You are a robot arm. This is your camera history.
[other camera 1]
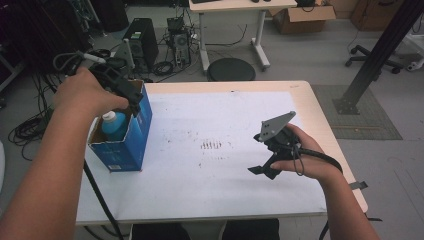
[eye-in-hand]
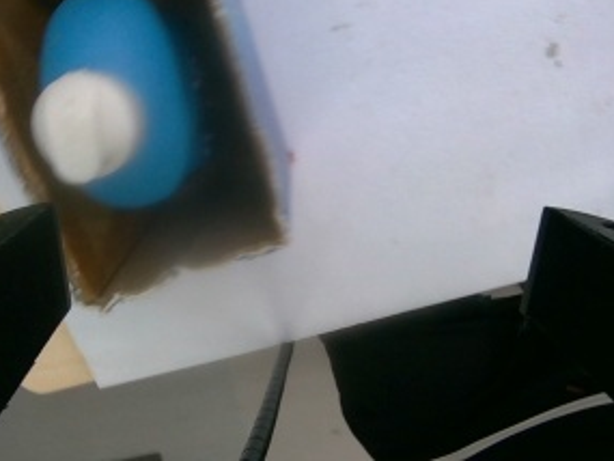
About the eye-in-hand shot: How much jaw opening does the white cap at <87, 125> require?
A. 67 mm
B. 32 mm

B. 32 mm

